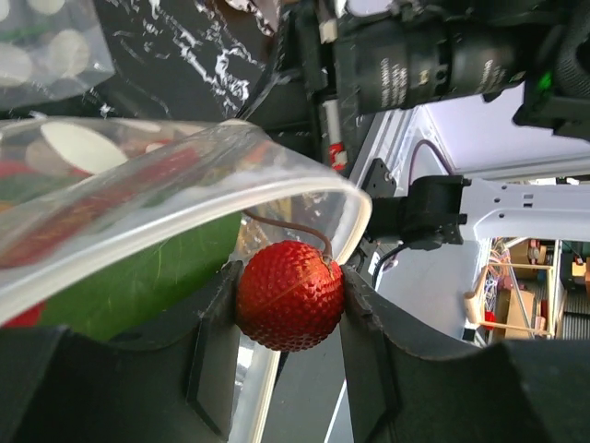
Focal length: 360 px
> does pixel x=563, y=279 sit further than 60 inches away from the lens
yep
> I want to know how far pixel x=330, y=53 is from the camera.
That's 0.20 metres.
